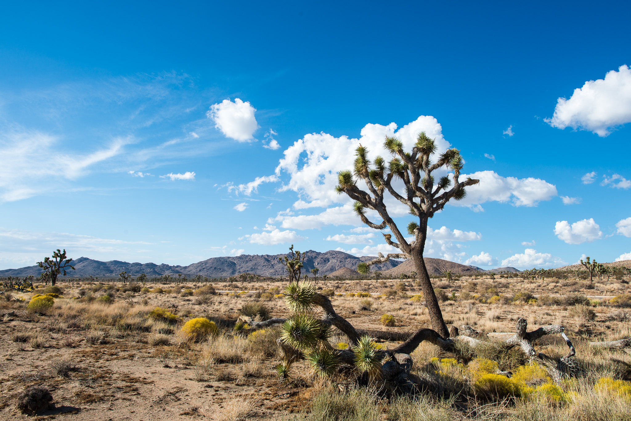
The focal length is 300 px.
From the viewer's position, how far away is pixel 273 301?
2880cm

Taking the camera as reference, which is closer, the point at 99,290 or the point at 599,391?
the point at 599,391

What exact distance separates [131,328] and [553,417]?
13.7 meters

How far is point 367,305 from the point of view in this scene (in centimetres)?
2320

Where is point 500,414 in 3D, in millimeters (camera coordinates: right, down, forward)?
(2875, 3179, 4672)

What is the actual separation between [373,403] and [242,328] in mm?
8464

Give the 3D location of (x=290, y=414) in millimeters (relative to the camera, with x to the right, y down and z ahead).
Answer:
(-430, 3445, 5086)

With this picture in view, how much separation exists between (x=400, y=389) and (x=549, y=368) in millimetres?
3677

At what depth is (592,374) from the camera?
6.41 m

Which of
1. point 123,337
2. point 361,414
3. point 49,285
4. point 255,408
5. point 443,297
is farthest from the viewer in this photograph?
point 49,285

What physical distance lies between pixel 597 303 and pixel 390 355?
23.0 meters

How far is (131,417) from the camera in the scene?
508 cm

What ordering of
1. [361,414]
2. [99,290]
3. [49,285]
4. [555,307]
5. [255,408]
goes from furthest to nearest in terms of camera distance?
1. [49,285]
2. [99,290]
3. [555,307]
4. [255,408]
5. [361,414]

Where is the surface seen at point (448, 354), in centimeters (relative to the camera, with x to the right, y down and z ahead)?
(402, 435, 908)

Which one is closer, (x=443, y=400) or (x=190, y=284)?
(x=443, y=400)

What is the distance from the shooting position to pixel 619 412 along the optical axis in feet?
13.8

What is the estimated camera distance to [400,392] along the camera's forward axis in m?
5.53

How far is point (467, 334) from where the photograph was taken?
10.6 m

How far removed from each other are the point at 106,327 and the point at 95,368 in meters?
5.62

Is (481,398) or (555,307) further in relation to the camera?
(555,307)

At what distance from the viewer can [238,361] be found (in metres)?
8.52

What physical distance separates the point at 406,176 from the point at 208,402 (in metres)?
10.1

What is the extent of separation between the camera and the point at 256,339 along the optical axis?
32.2 ft
